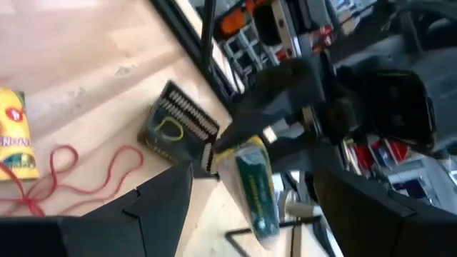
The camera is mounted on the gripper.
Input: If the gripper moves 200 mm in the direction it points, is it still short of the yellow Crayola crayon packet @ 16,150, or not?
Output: No
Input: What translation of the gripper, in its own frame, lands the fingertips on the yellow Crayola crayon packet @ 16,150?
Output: Left: 202 mm / down: 34 mm / forward: 90 mm
